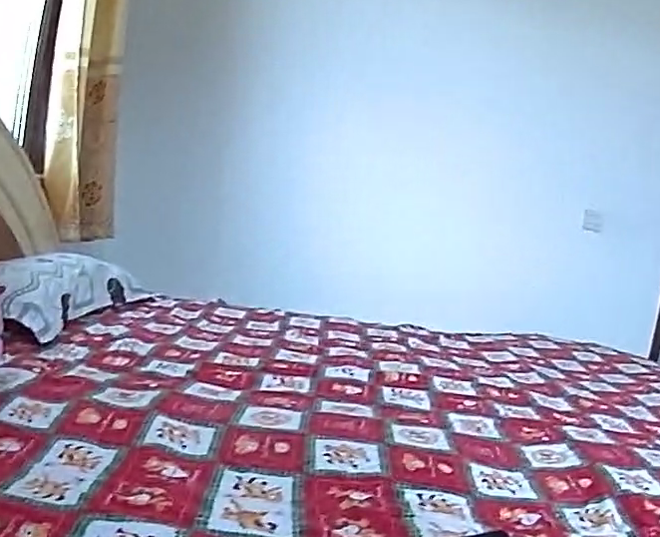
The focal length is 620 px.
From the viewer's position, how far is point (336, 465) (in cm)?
65.3

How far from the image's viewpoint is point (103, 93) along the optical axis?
184.2cm

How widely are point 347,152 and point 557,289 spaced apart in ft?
3.55

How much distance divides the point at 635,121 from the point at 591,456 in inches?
88.23

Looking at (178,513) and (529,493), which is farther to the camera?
(529,493)

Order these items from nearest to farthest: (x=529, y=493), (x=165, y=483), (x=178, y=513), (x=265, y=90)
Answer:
(x=178, y=513)
(x=165, y=483)
(x=529, y=493)
(x=265, y=90)

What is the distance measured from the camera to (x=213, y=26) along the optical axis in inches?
94.67

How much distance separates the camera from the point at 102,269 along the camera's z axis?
52.65 inches

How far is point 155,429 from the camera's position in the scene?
2.221 feet

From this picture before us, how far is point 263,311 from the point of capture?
1576 mm

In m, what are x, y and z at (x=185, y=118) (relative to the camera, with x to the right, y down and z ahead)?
(-0.581, -0.639, 2.442)

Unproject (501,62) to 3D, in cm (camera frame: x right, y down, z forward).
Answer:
(72.7, -91.9, 248.0)

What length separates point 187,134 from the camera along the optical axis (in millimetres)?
2449

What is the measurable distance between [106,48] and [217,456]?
63.86 inches

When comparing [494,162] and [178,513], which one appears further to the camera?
[494,162]

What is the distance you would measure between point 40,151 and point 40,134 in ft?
0.18

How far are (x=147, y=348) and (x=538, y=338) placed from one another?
121.2cm

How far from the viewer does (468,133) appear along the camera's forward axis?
250.5 centimetres

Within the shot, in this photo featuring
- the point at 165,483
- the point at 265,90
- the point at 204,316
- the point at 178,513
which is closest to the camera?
the point at 178,513

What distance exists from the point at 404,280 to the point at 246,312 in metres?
1.13

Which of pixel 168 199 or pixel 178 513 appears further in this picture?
pixel 168 199

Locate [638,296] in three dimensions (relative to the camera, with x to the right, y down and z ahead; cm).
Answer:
(142.9, 7.0, 259.6)

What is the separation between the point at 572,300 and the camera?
2589mm
